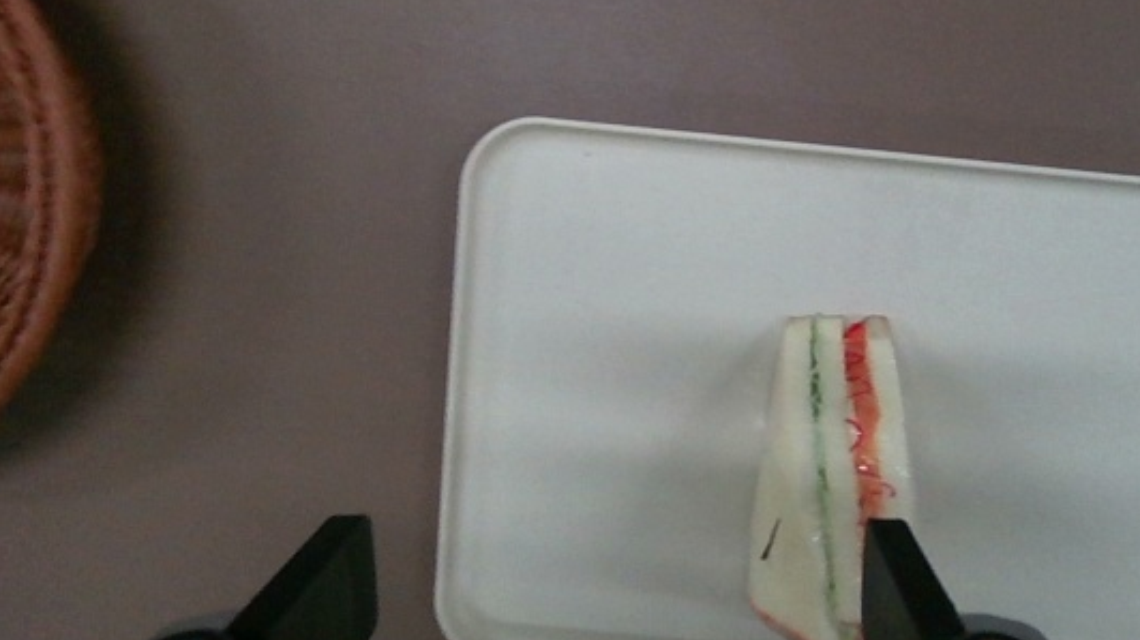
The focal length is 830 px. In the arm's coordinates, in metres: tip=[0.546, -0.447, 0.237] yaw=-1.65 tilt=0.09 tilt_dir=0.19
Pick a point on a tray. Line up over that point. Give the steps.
Tray: pixel (641, 379)
Going straight down, the gripper lands at: (670, 335)
Offset right in the picture ≈ -0.014 m
Offset up in the picture ≈ -0.021 m
Picture right, in the arm's axes = (cos(yaw), sin(yaw)) = (cos(-1.65), sin(-1.65)) = (-0.079, -0.997)
Picture up, in the arm's axes = (-sin(yaw), cos(yaw)) = (0.997, -0.079)
Move = offset right × picture right + offset up × picture up = -0.014 × (-0.079, -0.997) + (-0.021) × (0.997, -0.079) = (-0.020, 0.016) m
New position = tip + move = (0.546, -0.447) + (-0.020, 0.016) = (0.526, -0.431) m
Distance to move = √((-0.020)² + 0.016²) = 0.026 m
Lined up to begin with (within 0.02 m)? 0.026 ≥ 0.02, so no
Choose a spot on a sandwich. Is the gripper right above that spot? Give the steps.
Sandwich: pixel (836, 478)
Going straight down, the gripper lands at: (670, 335)
Offset right in the picture ≈ 0.071 m
Offset up in the picture ≈ -0.055 m
Picture right, in the arm's axes = (cos(yaw), sin(yaw)) = (cos(-1.65), sin(-1.65)) = (-0.079, -0.997)
Picture up, in the arm's axes = (-sin(yaw), cos(yaw)) = (0.997, -0.079)
Move = offset right × picture right + offset up × picture up = 0.071 × (-0.079, -0.997) + (-0.055) × (0.997, -0.079) = (-0.060, -0.066) m
New position = tip + move = (0.546, -0.447) + (-0.060, -0.066) = (0.486, -0.513) m
Distance to move = √((-0.060)² + (-0.066)²) = 0.089 m
Lined up (within 0.02 m)? 0.089 ≥ 0.02, so no
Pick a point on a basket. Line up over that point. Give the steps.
Basket: pixel (37, 168)
Going straight down, the gripper lands at: (670, 335)
Offset right in the picture ≈ -0.250 m
Offset up in the picture ≈ 0.080 m
Picture right, in the arm's axes = (cos(yaw), sin(yaw)) = (cos(-1.65), sin(-1.65)) = (-0.079, -0.997)
Picture up, in the arm's axes = (-sin(yaw), cos(yaw)) = (0.997, -0.079)
Move = offset right × picture right + offset up × picture up = -0.250 × (-0.079, -0.997) + 0.080 × (0.997, -0.079) = (0.100, 0.243) m
New position = tip + move = (0.546, -0.447) + (0.100, 0.243) = (0.646, -0.204) m
Distance to move = √(0.100² + 0.243²) = 0.263 m
Lined up to begin with (within 0.02 m)? 0.263 ≥ 0.02, so no
